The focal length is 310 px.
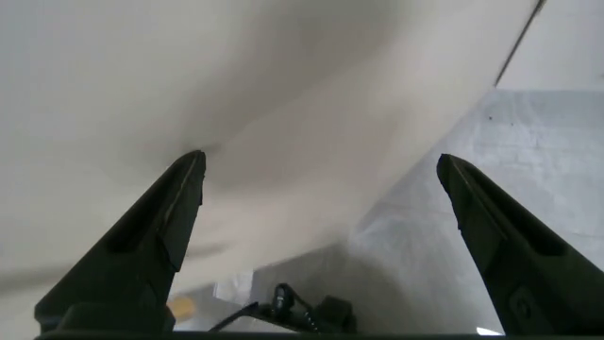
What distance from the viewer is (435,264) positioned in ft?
2.05

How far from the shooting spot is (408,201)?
2.142 feet

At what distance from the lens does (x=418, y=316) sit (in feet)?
2.08

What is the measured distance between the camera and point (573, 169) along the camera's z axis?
55.0cm

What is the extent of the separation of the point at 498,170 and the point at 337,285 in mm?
411

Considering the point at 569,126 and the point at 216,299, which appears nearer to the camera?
the point at 569,126

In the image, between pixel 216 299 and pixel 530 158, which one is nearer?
pixel 530 158

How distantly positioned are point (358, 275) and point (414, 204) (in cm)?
19.9

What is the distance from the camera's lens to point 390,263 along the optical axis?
2.159 feet

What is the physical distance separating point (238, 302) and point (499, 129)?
2.345 feet

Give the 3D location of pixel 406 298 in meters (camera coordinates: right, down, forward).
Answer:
(0.221, 0.271, 0.643)

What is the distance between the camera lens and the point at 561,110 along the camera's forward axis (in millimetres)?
566

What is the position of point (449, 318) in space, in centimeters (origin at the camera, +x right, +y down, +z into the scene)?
(29.7, 29.8, 61.1)

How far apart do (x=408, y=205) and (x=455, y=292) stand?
190 millimetres

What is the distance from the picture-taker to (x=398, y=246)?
0.65 m

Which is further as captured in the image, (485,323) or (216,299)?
(216,299)

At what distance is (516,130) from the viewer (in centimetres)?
58.9

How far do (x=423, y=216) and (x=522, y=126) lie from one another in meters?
0.25

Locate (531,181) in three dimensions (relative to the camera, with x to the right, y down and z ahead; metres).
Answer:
(0.432, 0.024, 0.573)

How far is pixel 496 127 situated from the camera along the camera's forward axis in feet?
1.97

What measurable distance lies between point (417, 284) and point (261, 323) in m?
0.34
